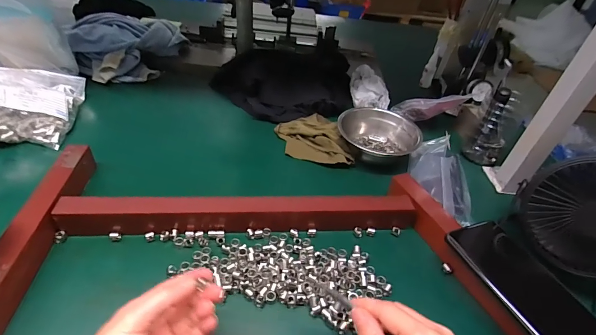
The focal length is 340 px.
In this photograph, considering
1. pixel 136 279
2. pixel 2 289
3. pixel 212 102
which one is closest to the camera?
pixel 2 289

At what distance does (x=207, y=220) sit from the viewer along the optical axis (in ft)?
1.31

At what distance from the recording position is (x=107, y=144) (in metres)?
0.55

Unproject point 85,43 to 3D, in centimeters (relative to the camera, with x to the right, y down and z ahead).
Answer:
(-41.4, -24.2, 65.6)

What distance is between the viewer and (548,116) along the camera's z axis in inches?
16.64

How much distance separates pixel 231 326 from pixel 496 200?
41.3 cm

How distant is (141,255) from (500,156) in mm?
524

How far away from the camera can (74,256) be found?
35.7 cm

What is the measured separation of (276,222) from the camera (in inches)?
16.09

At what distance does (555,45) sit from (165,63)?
69.5 cm

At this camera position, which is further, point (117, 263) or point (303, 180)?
point (303, 180)

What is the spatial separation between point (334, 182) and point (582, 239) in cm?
31.1

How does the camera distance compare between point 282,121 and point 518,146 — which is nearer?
point 518,146

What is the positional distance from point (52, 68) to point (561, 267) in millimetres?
784

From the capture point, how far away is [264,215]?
41.5 cm

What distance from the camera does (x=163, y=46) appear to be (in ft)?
2.25

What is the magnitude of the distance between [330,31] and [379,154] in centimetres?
39.4

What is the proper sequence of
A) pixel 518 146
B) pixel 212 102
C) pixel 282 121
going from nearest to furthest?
pixel 518 146
pixel 282 121
pixel 212 102

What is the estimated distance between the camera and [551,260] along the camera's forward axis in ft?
1.21

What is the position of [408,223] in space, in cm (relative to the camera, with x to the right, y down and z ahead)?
(13.8, 7.0, 42.0)

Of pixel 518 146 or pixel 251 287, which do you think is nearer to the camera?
pixel 251 287

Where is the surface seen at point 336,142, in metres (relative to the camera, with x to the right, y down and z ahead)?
(0.060, -0.040, 0.523)

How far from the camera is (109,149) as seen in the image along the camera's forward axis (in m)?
0.54
